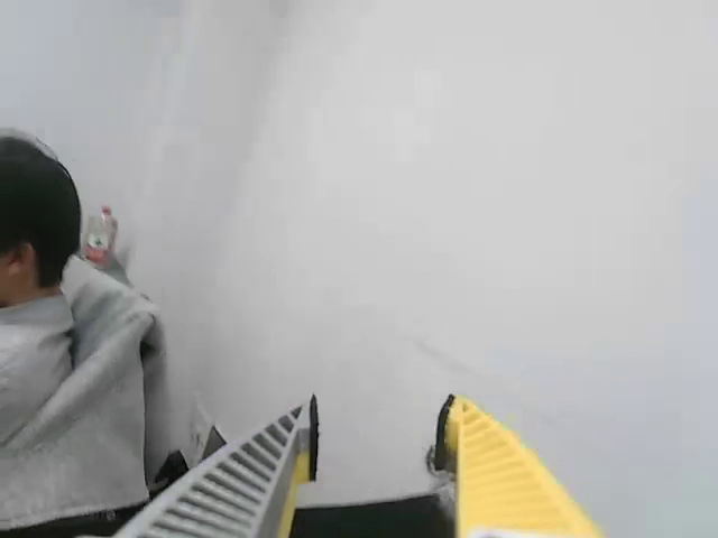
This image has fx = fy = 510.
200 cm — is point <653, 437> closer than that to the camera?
Yes.
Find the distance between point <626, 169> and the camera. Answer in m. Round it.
0.69
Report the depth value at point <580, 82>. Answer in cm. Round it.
75
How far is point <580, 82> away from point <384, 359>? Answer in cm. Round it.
58
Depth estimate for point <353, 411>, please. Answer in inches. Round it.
41
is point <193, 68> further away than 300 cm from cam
No.
